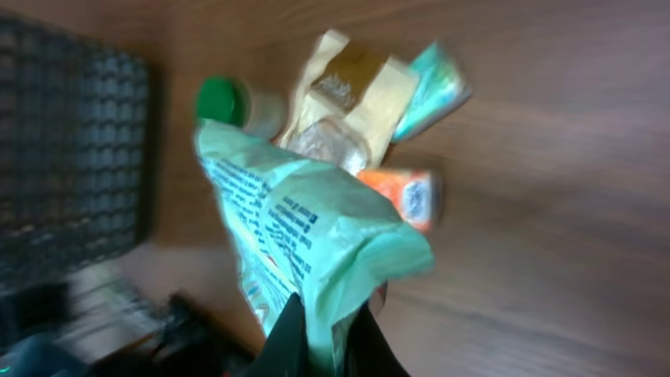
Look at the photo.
The estimated depth of the spot at (x=68, y=68) from the camera is 17.6 inches.
Comparing how far the spot at (x=35, y=178) and the spot at (x=354, y=158) are from the camera, the farther is the spot at (x=35, y=178).
Measured from the camera, the spot at (x=625, y=117) is 9.2 inches away.
Measured from the camera, the farther of the spot at (x=162, y=177) and the spot at (x=442, y=334) is the spot at (x=162, y=177).
